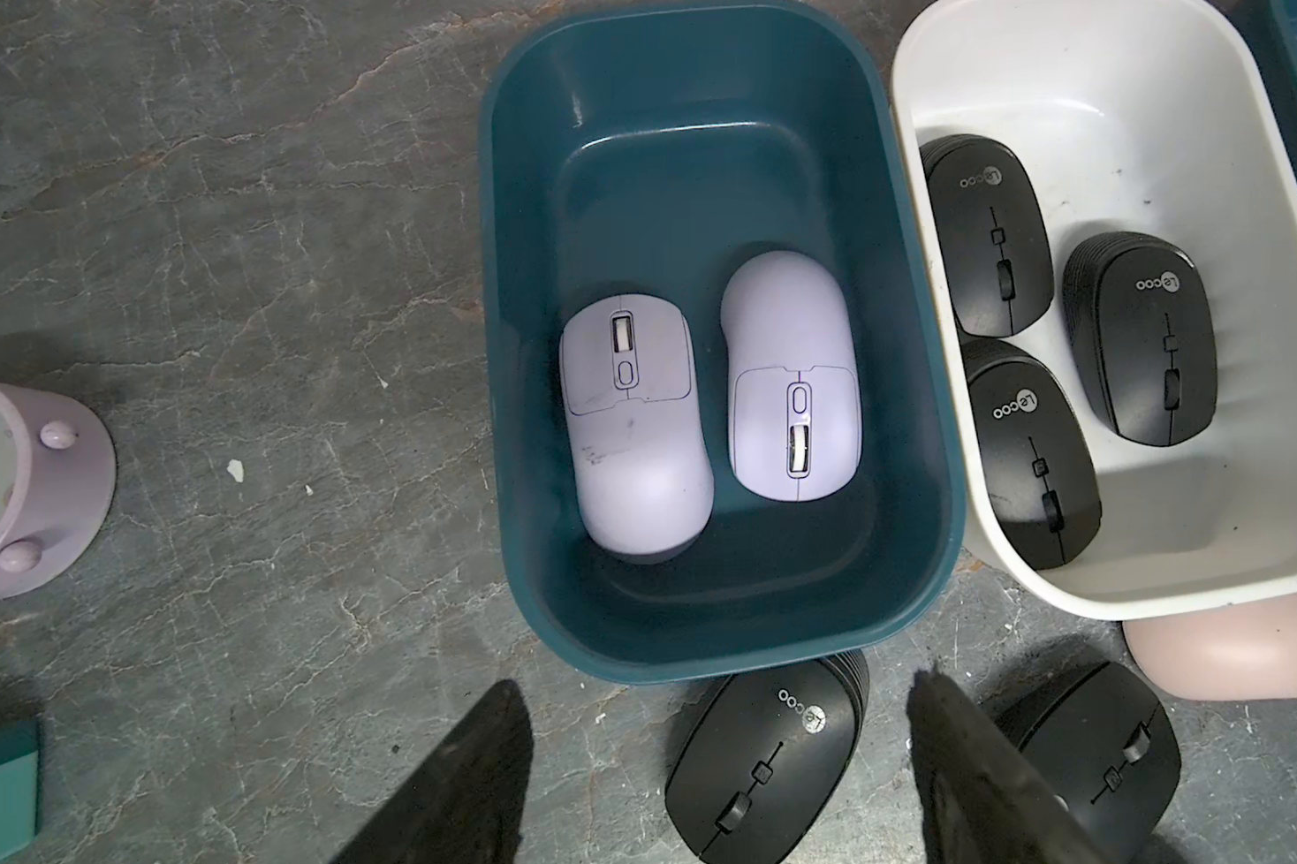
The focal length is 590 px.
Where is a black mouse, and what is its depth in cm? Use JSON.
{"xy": [773, 738], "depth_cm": 22.8}
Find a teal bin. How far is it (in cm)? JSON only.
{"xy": [685, 139], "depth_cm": 30.3}
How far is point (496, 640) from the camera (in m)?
0.258
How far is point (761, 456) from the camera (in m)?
0.253
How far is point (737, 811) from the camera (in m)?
0.227
